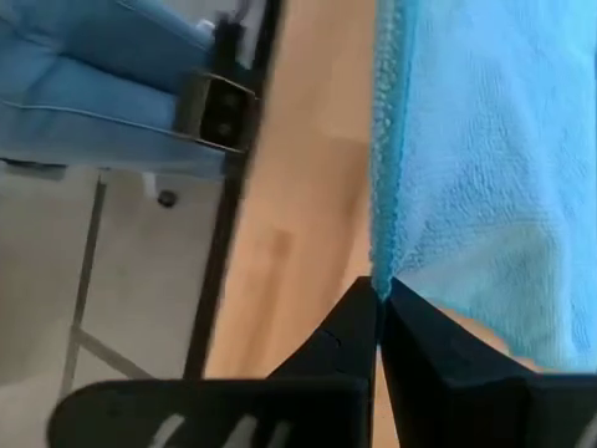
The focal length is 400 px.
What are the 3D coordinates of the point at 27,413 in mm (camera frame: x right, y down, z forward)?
(-1325, 936, 2111)

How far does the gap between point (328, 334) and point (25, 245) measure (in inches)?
97.86

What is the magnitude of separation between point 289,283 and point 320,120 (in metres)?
0.11

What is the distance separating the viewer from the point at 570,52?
192mm

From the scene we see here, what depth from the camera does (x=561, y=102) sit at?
195 mm

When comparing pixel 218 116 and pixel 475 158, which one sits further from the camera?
pixel 218 116

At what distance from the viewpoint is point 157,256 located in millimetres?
1610

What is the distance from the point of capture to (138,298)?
1.67m

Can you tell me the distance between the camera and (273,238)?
28.2 centimetres

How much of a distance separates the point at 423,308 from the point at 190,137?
21.3cm

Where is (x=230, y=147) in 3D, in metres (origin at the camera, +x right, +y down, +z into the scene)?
(-0.045, -0.051, 0.276)

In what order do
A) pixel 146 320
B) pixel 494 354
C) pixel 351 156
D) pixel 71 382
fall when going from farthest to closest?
pixel 71 382
pixel 146 320
pixel 351 156
pixel 494 354

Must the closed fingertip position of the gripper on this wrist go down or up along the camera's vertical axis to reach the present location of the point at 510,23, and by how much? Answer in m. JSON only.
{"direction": "up", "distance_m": 0.123}

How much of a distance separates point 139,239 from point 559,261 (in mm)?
1666

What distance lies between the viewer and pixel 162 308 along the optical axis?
1.59 meters

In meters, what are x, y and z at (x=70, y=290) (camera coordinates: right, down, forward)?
(-1.031, 0.303, 1.934)

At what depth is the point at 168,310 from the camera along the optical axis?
1.57m

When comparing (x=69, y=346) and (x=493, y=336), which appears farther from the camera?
(x=69, y=346)

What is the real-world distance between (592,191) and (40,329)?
2390mm

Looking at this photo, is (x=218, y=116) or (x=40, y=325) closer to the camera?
(x=218, y=116)

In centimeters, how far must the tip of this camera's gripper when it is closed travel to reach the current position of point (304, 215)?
16.4

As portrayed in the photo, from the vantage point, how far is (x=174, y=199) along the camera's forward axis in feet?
5.12

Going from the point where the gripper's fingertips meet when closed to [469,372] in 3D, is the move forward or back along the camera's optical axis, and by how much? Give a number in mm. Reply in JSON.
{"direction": "back", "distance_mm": 51}

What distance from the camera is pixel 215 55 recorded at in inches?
10.36

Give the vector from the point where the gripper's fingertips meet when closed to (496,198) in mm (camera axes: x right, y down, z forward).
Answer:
(77, -32, 85)

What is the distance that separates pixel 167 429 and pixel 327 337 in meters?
0.04

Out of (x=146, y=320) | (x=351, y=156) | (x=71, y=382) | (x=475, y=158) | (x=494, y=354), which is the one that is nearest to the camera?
(x=494, y=354)
